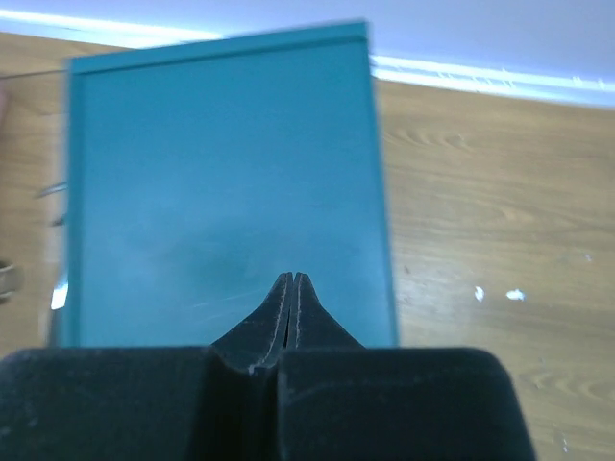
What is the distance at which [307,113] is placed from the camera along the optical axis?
10.38 inches

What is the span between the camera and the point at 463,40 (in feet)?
1.257

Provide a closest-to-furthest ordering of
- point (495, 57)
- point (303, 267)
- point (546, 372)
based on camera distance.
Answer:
point (303, 267)
point (546, 372)
point (495, 57)

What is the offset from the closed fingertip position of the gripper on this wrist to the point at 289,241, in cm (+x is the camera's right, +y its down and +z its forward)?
(-0.8, -1.4, 10.5)

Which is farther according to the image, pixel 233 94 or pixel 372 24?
pixel 372 24

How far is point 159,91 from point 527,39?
1.129 feet

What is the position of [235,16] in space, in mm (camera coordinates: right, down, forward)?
(-91, -263, 456)

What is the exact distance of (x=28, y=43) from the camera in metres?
0.478

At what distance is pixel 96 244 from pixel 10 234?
0.908ft

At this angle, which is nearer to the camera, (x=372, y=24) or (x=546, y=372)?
(x=546, y=372)

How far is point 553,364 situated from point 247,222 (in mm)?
340

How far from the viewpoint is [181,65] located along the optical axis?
27.8cm

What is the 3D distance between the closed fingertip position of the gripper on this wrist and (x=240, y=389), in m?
0.104

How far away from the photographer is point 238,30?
46.1 centimetres

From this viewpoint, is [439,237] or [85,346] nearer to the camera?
[85,346]

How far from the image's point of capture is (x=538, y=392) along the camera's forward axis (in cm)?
37.2

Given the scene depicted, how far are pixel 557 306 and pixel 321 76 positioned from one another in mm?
328

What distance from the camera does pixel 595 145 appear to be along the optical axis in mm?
398

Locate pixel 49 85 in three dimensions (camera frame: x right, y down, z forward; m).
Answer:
(-0.327, -0.184, 0.467)

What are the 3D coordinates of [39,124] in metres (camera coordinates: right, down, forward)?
(-0.335, -0.134, 0.462)

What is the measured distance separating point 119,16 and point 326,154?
0.377 m

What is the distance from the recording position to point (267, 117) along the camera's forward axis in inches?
10.47

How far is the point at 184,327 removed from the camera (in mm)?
254

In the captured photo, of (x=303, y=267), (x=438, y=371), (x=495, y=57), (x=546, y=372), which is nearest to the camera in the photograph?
(x=438, y=371)

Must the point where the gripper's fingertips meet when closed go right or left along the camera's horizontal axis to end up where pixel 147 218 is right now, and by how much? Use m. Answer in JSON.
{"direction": "left", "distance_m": 0.109}

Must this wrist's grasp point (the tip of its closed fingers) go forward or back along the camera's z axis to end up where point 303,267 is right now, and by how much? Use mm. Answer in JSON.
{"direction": "forward", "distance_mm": 102}

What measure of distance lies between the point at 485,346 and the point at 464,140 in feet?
0.717
